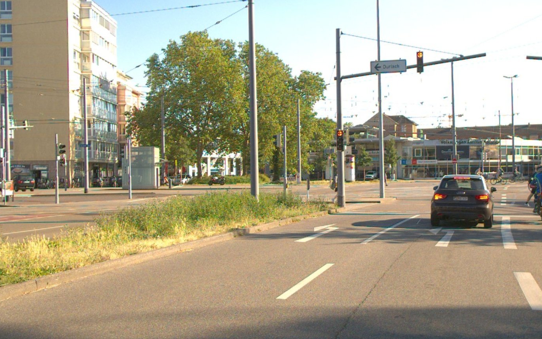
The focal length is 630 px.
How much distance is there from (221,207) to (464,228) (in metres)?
6.70

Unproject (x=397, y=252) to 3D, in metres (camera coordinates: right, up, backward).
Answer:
(2.36, -1.49, -11.79)

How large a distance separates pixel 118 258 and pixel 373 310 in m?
4.73

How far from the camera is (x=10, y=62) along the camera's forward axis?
79.2 m

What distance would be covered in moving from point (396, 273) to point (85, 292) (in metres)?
4.47

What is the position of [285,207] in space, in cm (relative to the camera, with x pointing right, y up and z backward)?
(50, -121, -2111)

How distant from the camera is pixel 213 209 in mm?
17916

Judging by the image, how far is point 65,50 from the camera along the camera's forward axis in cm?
7864

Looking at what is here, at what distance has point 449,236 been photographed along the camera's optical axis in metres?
14.6

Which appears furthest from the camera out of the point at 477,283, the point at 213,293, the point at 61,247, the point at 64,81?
the point at 64,81

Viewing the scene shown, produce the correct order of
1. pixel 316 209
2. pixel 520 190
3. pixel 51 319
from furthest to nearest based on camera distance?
pixel 520 190 → pixel 316 209 → pixel 51 319

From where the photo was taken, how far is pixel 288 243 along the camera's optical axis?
13.2m

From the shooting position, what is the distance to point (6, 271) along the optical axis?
27.8ft

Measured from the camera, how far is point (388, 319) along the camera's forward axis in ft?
21.5

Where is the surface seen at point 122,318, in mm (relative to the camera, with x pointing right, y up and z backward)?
(-1519, -1457, -6568)

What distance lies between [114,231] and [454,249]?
7.32m

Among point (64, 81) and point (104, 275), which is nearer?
point (104, 275)

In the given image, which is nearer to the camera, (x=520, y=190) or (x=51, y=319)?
(x=51, y=319)

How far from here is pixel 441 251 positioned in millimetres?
11914

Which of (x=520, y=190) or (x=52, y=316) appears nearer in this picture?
(x=52, y=316)

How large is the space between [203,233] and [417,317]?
8.16 metres

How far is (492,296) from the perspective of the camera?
7740 millimetres

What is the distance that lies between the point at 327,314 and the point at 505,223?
43.2 ft
